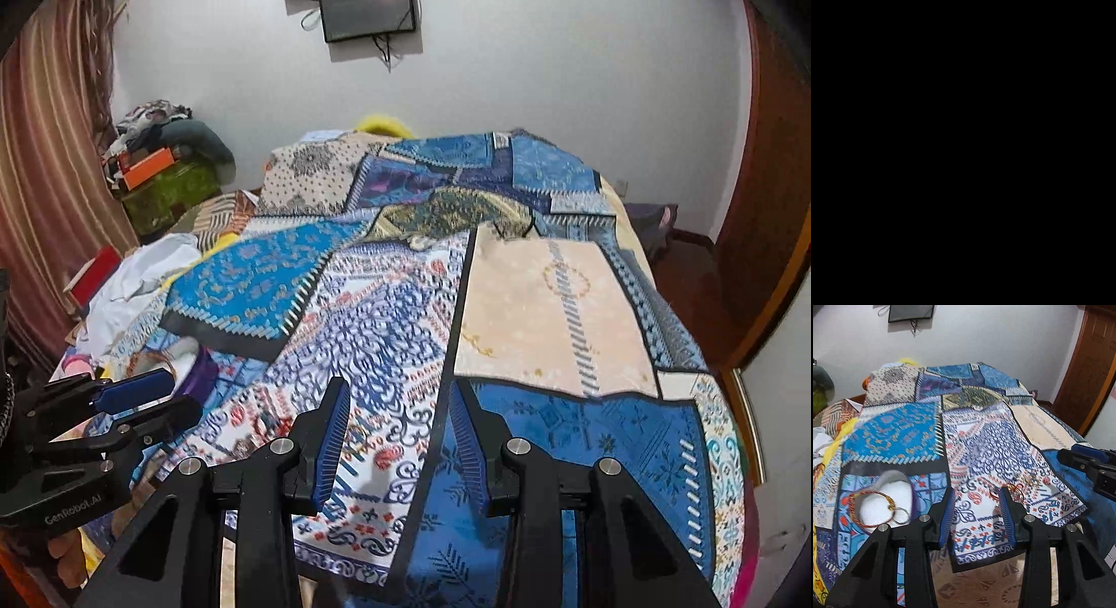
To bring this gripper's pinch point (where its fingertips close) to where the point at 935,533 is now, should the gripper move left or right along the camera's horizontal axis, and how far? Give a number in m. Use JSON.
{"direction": "left", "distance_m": 0.029}

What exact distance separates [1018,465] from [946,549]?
14.5cm

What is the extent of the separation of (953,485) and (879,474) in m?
0.127

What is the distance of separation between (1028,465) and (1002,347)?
155.2cm

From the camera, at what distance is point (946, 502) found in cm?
9.9

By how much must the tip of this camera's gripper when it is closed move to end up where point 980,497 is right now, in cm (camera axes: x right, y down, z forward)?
(0.6, 1.5, 3.1)

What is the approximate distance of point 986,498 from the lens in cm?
16.1

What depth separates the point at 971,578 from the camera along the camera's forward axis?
9.2 cm

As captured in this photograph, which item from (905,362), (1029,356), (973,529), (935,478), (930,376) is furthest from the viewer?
(1029,356)

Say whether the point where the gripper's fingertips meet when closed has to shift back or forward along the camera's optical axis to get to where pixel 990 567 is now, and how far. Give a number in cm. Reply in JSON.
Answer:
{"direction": "back", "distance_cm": 3.3}

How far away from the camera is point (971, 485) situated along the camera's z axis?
0.562 ft

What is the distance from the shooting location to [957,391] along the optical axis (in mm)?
461

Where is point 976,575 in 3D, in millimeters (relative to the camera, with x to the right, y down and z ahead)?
(8, 104, 93)

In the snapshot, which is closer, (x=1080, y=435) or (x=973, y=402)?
(x=973, y=402)

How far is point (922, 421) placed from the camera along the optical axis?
303 mm

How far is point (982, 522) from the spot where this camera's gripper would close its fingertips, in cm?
3.7

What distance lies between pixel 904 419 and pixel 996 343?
1.428 metres

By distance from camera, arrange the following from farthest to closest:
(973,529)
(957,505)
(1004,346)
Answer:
(1004,346) → (957,505) → (973,529)

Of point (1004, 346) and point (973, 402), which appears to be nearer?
point (973, 402)

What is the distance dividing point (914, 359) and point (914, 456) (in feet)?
4.312

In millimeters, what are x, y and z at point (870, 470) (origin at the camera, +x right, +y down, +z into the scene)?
(-160, 24, 204)

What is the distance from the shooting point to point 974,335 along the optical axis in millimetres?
1024

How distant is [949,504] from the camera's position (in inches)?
4.01

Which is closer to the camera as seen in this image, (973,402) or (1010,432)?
(1010,432)

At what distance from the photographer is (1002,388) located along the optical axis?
62.1 cm

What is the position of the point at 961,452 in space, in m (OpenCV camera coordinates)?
(-0.005, -0.007, 0.249)

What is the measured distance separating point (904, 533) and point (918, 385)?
59.5 centimetres
